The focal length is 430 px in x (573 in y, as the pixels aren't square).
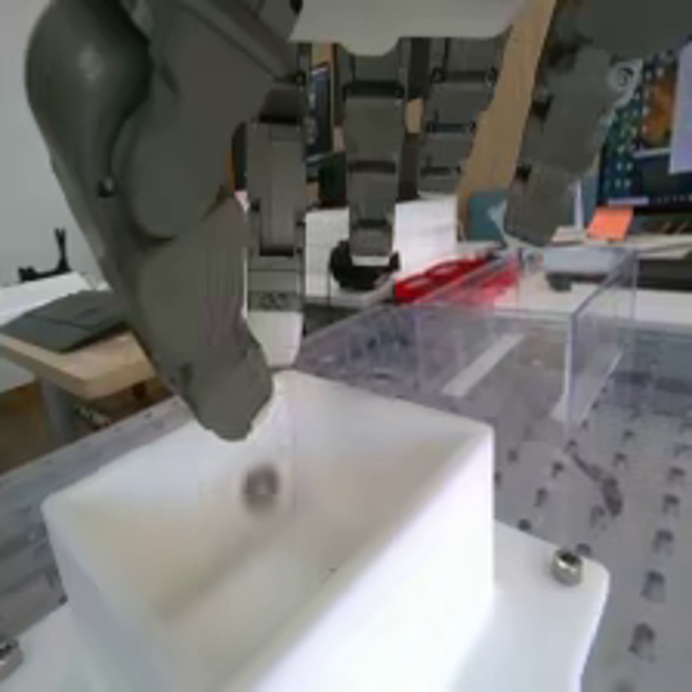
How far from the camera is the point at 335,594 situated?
0.095 m

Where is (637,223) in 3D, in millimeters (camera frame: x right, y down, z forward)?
(748, -237, 1092)

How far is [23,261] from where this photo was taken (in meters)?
2.475

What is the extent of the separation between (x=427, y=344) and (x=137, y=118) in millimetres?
287

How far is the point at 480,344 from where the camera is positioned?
319mm

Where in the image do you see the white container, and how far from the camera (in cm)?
(409, 573), 11.1 cm

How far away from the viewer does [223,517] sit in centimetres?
17.2

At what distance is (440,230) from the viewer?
1.382 m

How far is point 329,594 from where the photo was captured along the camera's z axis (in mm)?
95

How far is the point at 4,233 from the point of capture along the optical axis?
2408 mm

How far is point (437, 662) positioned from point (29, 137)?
3097 millimetres

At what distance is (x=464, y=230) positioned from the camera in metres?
2.886

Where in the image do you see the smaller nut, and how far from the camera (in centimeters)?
(264, 489), 18.4 centimeters

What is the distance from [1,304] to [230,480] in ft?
3.850

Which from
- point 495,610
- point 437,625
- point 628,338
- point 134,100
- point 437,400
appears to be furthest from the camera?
point 628,338

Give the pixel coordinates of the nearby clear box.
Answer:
(603,347)

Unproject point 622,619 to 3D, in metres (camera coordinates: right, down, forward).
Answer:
(0.097, 0.074, 0.150)

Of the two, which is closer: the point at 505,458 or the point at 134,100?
the point at 134,100

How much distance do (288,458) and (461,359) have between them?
182 millimetres

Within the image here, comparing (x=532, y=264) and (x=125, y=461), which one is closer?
(x=125, y=461)
